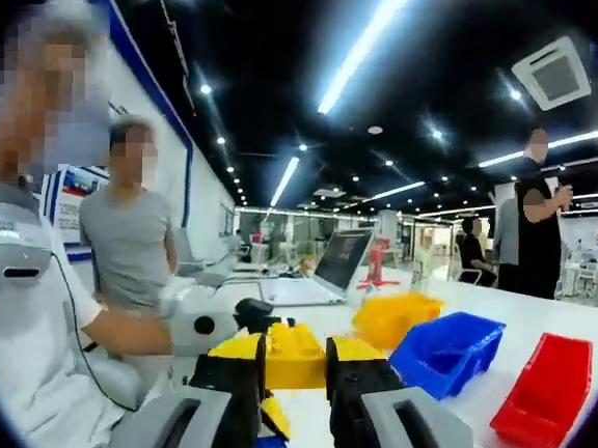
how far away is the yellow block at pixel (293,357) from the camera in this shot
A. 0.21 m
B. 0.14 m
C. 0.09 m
C. 0.09 m

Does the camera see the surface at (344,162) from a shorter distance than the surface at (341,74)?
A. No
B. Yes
A. No

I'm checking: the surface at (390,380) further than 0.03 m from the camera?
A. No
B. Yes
B. Yes

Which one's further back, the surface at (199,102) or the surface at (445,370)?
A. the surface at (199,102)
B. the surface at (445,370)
A. the surface at (199,102)

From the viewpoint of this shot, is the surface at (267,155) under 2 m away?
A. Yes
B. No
B. No

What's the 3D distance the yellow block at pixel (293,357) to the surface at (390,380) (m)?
0.05 m

